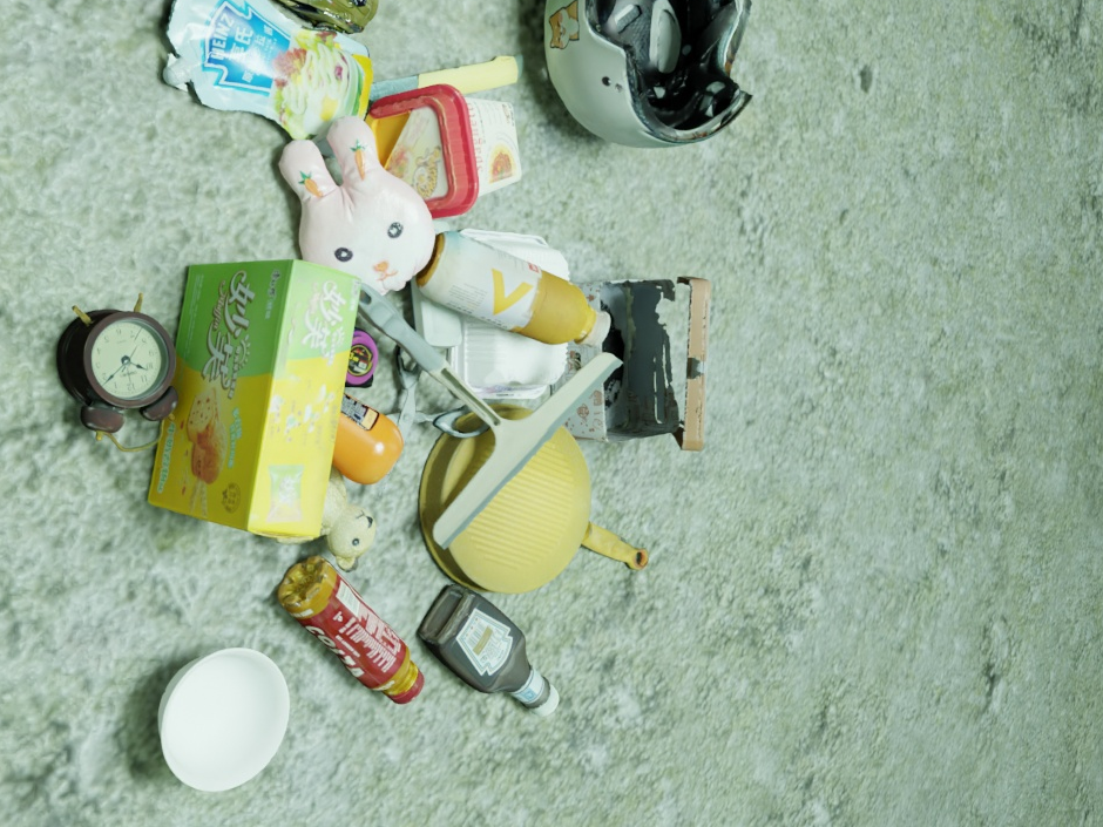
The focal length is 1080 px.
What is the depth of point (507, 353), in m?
1.070
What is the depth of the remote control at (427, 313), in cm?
104.3
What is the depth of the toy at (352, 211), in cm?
95.4
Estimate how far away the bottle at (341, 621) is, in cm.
100.1
